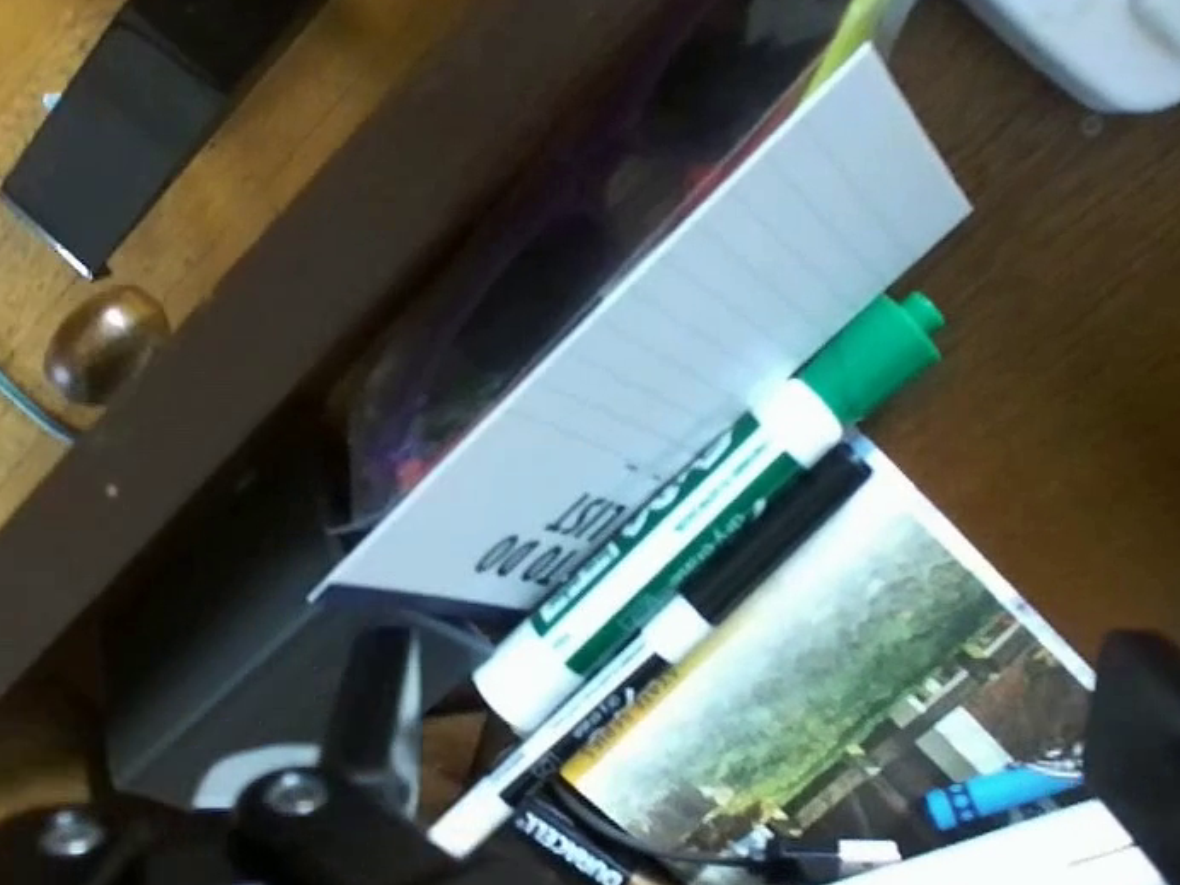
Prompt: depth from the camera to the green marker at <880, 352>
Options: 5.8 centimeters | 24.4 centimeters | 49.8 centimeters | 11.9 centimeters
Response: 24.4 centimeters

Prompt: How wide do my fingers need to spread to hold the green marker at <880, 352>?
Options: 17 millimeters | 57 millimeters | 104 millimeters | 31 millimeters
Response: 17 millimeters

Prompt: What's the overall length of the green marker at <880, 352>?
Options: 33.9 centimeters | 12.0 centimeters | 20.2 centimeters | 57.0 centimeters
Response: 12.0 centimeters

